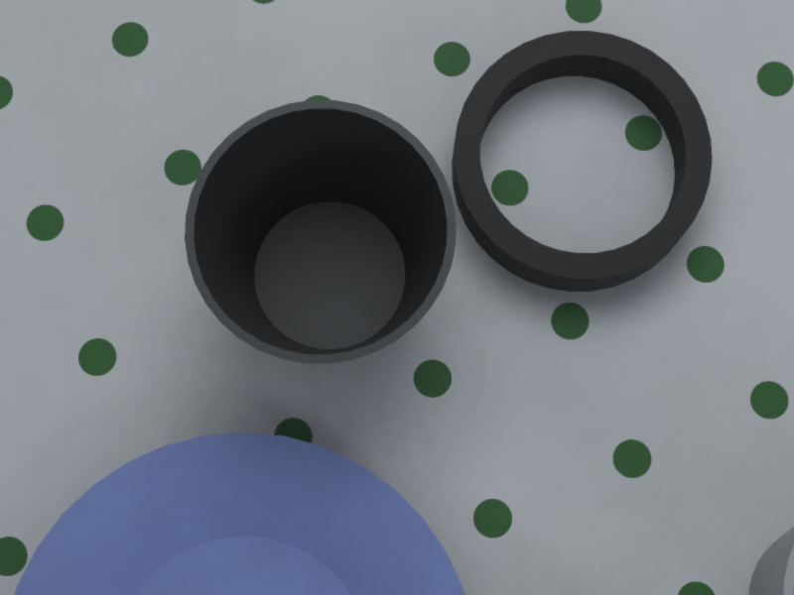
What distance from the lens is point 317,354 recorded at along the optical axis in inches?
19.70

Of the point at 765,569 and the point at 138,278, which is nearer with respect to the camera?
the point at 765,569

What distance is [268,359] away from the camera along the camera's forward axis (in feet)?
1.893

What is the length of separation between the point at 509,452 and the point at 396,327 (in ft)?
0.288

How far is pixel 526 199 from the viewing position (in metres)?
0.589

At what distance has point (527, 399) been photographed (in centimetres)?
57.4

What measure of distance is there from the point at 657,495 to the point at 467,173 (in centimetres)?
13.8

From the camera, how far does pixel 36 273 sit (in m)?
0.583

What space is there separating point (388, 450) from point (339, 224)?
0.286ft

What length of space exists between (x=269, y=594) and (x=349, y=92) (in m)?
0.193

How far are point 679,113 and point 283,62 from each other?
6.04 inches

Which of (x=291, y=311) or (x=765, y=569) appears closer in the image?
(x=765, y=569)

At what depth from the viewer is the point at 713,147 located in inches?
23.35

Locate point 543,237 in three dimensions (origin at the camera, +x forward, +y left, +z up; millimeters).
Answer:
(586, -56, 23)

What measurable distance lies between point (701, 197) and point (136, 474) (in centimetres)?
22.9

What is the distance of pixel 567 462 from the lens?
570mm

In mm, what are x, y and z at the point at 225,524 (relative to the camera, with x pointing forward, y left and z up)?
(559, 62, -82)

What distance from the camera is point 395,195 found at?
0.555 m

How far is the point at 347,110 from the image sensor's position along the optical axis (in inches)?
20.32

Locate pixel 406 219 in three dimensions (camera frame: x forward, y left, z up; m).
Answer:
(0.559, -0.003, 0.028)
